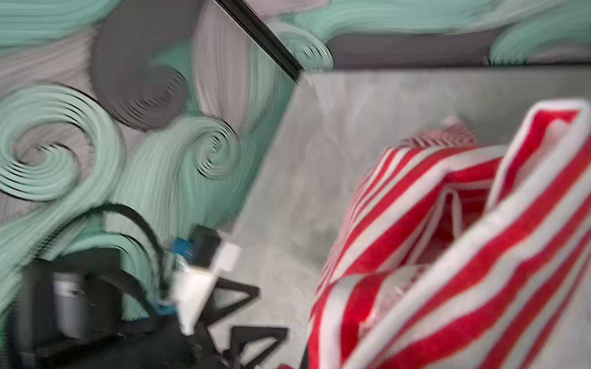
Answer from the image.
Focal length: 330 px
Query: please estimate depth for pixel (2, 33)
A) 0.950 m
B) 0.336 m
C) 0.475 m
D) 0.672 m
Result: C
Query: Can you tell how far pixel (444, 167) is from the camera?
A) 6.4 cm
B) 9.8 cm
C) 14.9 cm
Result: B
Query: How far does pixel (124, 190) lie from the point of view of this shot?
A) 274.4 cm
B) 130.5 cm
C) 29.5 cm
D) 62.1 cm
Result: D
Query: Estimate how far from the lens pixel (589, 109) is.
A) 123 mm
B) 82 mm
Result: B
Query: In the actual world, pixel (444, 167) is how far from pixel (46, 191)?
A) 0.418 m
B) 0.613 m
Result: B
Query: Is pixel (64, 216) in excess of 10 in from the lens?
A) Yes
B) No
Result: A
